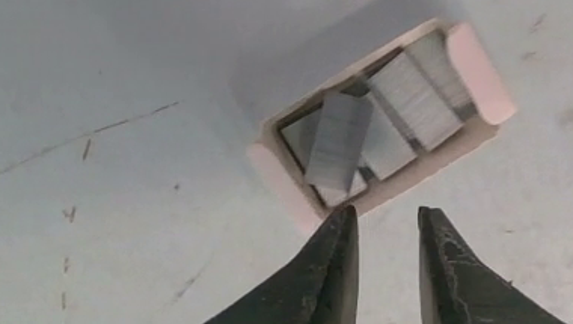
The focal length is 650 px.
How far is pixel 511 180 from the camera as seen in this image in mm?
180

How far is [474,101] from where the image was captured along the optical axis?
172mm

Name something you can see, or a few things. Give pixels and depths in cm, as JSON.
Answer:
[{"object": "small pink-white box", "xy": [478, 74], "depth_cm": 16.2}]

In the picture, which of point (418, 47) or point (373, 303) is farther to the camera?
point (373, 303)

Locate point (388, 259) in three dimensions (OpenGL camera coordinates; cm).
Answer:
(3.0, -2.9, -18.9)

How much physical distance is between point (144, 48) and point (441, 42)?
0.261 feet

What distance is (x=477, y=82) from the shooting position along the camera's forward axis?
0.162 m

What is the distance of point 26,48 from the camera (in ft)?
0.600

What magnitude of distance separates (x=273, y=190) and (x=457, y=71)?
6.1cm

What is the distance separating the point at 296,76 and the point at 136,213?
2.35 inches

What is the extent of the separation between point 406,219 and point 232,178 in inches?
2.00

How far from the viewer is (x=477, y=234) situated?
185 millimetres

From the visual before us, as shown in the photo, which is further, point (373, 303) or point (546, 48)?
point (373, 303)

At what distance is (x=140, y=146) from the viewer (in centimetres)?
18.7

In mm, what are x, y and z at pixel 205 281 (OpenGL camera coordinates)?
(-22, -34, -195)

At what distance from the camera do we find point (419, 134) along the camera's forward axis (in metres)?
0.174

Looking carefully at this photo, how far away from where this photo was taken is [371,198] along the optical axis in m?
0.183
